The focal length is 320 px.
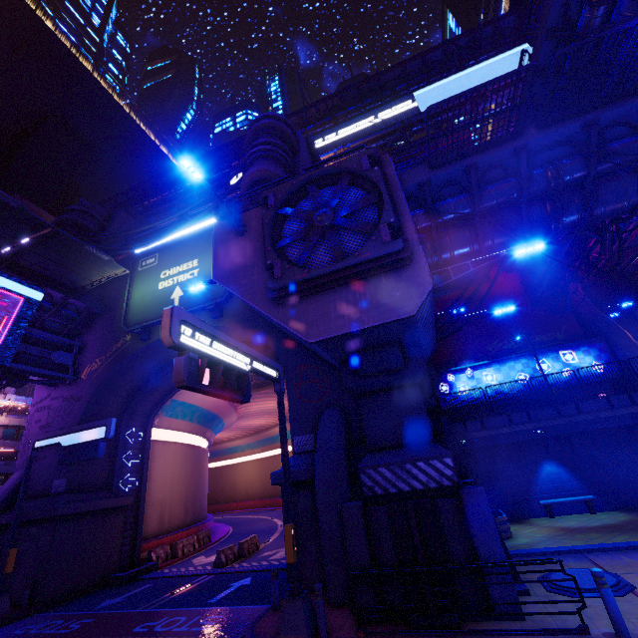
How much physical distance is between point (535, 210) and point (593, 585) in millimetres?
11186

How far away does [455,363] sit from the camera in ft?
90.1

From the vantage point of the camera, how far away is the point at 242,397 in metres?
8.38

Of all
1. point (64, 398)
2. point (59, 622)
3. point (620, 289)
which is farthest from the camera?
point (620, 289)

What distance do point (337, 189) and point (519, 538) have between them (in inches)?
622

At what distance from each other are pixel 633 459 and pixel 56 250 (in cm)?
3136

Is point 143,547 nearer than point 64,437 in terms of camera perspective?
No

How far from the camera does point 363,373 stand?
11.3 metres

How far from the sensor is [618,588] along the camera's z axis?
26.1ft

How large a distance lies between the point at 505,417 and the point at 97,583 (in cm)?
2413

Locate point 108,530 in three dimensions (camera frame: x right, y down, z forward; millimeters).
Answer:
(-11876, 11932, 17969)

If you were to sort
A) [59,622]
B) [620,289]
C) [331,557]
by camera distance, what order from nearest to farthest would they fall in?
[331,557] → [59,622] → [620,289]

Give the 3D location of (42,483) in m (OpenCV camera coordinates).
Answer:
(-15.28, 9.12, 17.62)

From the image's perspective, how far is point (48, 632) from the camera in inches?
453

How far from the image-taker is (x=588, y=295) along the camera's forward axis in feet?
102

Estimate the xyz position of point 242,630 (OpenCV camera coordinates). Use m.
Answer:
(-2.24, 9.17, 9.39)

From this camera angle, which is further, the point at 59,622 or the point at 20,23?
the point at 20,23

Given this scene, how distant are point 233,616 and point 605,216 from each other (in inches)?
731

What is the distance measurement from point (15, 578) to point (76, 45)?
108715mm

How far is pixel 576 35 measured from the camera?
12.4 metres

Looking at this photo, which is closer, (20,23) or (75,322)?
(75,322)

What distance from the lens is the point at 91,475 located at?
18.3 meters

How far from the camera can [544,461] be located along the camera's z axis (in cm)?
1731
